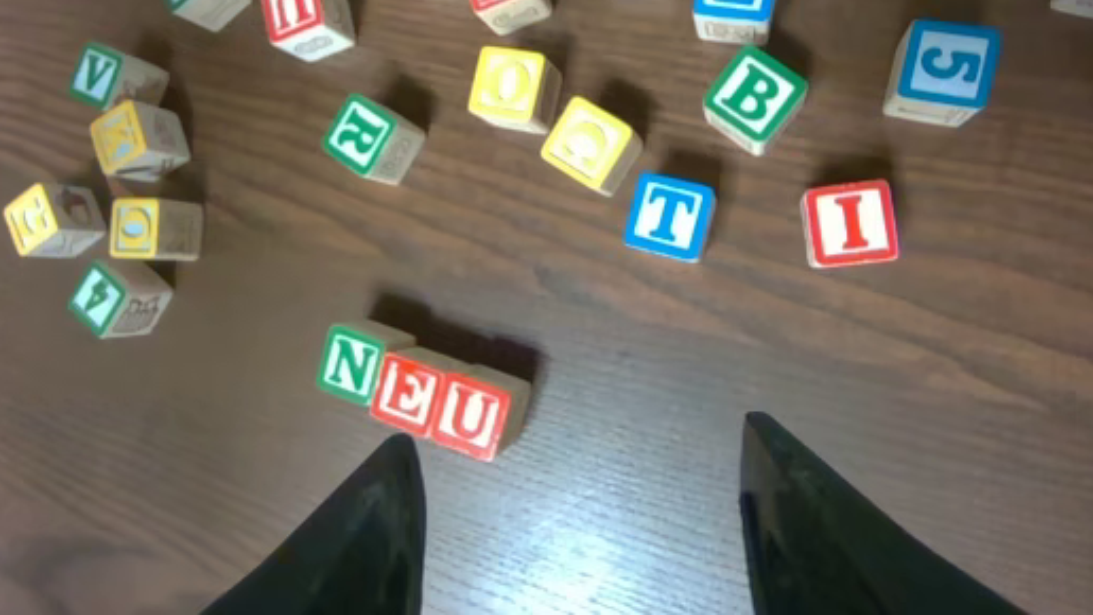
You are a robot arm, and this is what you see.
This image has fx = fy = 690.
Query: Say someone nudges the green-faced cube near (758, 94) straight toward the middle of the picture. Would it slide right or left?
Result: left
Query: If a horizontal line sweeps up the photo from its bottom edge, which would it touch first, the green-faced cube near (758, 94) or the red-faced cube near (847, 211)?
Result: the red-faced cube
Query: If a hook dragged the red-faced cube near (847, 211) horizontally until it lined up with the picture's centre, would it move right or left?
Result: left
